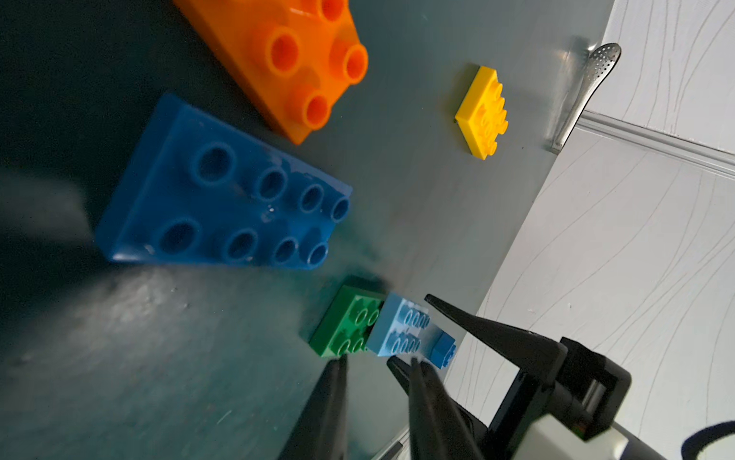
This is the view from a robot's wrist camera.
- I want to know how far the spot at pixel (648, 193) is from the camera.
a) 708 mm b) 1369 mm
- a
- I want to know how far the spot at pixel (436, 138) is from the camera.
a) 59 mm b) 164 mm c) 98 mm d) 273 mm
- b
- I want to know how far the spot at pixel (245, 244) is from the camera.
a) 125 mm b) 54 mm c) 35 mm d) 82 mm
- d
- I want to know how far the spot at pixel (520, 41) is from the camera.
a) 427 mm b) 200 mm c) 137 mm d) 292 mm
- b
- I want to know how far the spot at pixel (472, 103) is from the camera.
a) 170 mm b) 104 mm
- a
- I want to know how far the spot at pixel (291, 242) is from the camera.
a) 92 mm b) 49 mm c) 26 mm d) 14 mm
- a
